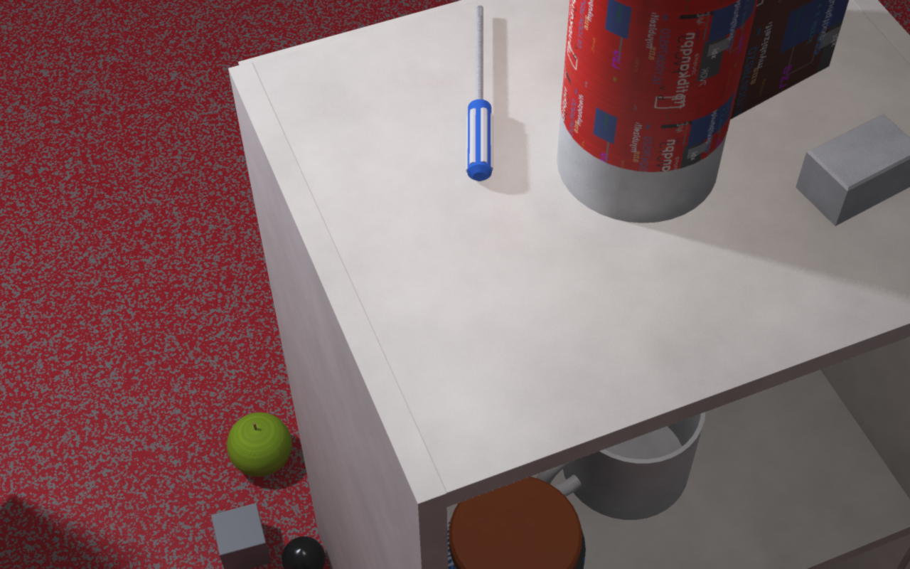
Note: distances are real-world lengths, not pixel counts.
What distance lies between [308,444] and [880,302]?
0.520 m

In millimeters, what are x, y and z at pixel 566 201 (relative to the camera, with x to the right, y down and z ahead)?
(59, -44, 702)

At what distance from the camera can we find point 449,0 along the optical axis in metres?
1.695

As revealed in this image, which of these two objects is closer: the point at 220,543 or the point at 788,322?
the point at 788,322

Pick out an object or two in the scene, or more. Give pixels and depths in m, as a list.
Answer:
- ball (303, 554): 1.184 m
- screwdriver (479, 119): 0.720 m

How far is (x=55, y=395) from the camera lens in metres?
1.334

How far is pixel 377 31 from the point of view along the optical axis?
783 millimetres

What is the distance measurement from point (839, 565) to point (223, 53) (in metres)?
0.978

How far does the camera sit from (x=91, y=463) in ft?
4.221

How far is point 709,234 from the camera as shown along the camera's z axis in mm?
688

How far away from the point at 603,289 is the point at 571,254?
2.7cm

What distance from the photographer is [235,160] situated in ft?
5.014

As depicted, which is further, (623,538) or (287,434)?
(287,434)

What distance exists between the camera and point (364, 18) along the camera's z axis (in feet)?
5.494

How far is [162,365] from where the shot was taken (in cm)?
135.5

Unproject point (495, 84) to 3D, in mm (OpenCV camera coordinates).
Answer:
(24, -115, 755)

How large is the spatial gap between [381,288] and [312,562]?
58.2 centimetres

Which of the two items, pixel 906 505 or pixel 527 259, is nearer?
pixel 527 259
